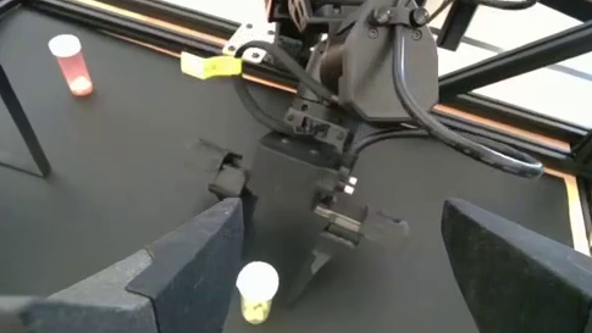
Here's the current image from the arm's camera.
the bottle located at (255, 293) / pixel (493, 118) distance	37.6 centimeters
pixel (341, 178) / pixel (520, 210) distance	26.1 centimeters
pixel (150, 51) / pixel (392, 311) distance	40.5 centimeters
